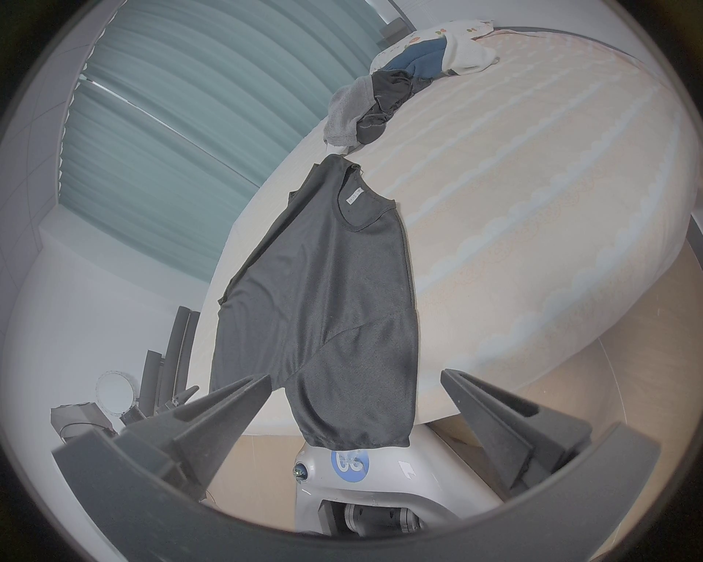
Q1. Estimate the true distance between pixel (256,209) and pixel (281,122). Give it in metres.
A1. 0.845 m

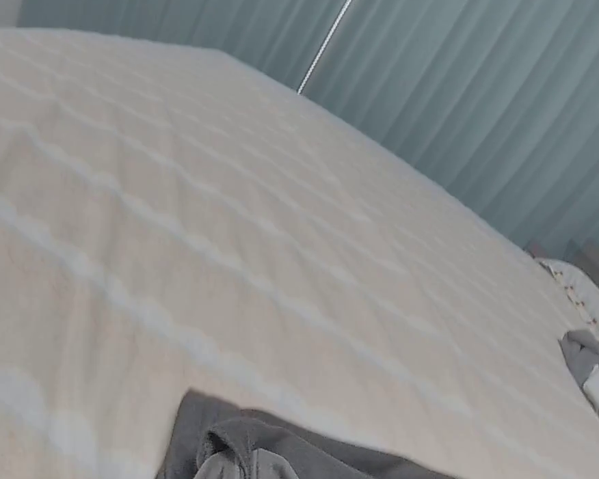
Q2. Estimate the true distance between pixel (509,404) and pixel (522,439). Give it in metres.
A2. 0.039 m

